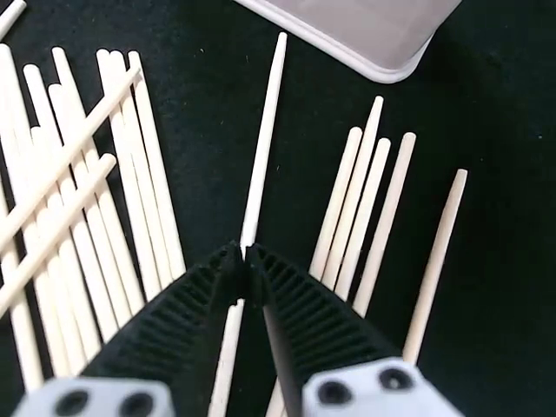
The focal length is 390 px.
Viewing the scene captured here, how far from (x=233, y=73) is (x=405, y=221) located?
0.11 metres

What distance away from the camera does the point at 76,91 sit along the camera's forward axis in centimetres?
17.7

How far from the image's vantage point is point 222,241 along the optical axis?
170 millimetres

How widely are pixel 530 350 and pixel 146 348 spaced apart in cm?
16.8

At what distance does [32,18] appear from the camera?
185 mm

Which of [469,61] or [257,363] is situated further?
[469,61]

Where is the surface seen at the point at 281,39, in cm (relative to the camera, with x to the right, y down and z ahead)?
(0.4, -8.0, 19.4)

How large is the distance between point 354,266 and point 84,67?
15.1 centimetres

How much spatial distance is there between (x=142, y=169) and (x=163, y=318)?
9.3 cm

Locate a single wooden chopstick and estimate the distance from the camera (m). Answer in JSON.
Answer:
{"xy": [263, 148], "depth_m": 0.179}

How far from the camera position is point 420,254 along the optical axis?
17.7 cm

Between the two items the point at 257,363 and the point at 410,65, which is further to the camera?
the point at 410,65

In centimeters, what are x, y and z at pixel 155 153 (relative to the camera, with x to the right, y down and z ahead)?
(-5.2, -2.2, 17.3)

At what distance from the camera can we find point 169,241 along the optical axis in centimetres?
16.5

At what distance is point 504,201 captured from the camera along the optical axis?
187mm

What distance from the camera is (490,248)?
18.1 centimetres

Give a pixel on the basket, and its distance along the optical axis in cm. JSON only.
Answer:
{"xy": [365, 34], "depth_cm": 17.7}

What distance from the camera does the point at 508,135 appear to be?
0.640 feet
